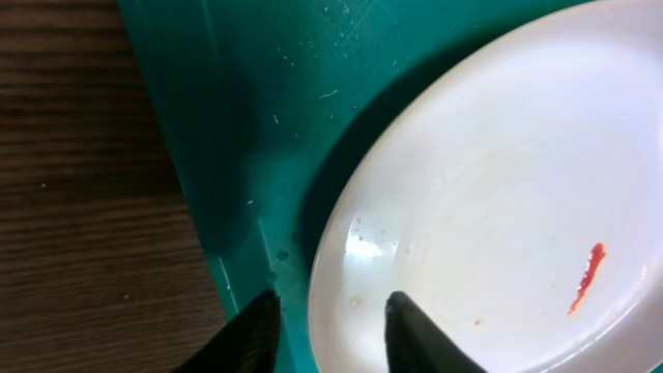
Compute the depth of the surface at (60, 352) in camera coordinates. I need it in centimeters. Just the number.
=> 12.3
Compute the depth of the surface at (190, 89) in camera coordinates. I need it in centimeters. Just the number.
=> 9.6
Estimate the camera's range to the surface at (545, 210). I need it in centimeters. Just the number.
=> 13.2
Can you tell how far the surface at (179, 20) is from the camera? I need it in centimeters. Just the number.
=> 9.0
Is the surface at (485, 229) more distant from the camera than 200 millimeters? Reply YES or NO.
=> NO
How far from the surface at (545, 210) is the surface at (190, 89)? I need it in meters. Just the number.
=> 0.135
